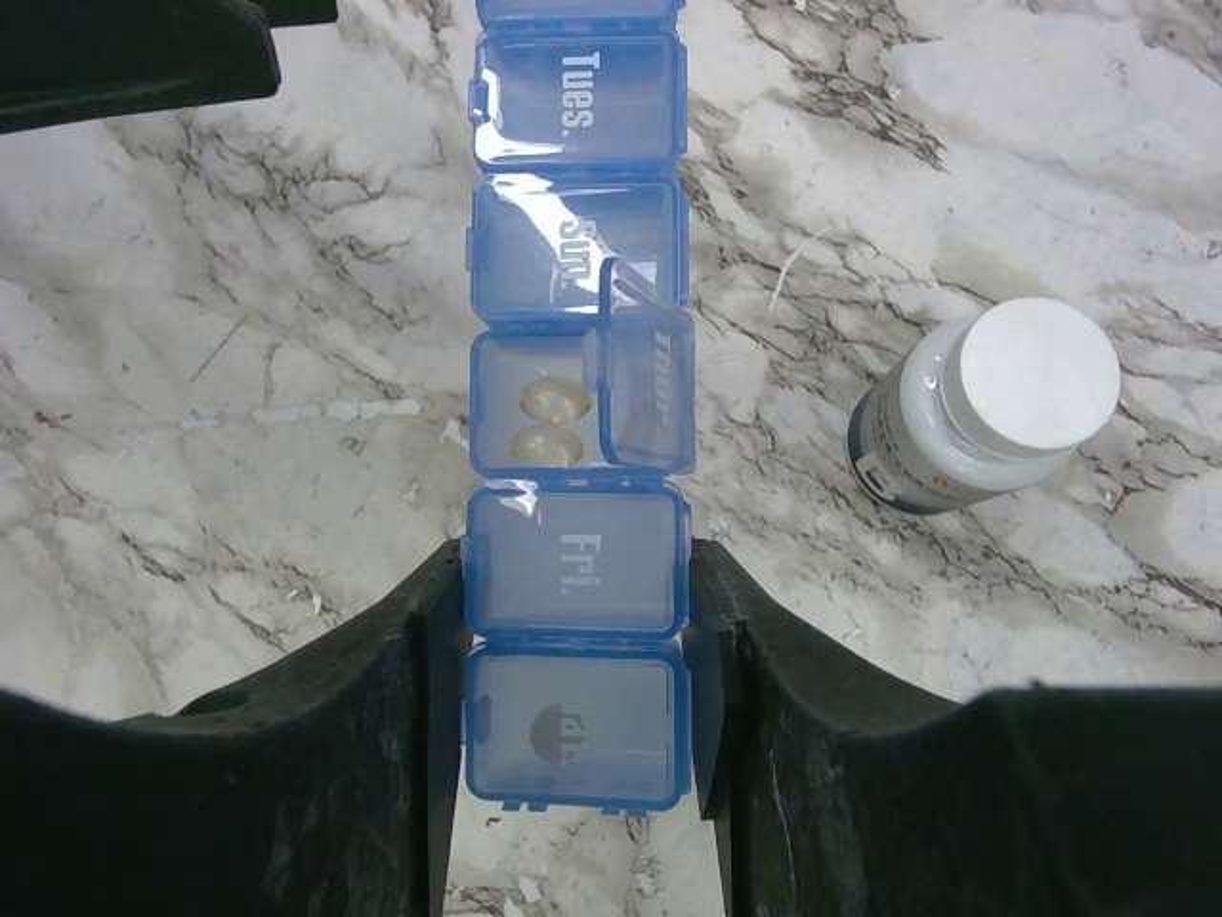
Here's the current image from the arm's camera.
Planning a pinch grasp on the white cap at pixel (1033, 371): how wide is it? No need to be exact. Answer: roughly 4 cm
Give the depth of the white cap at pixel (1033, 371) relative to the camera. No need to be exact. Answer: roughly 18 cm
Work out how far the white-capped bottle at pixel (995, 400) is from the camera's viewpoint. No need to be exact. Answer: roughly 18 cm
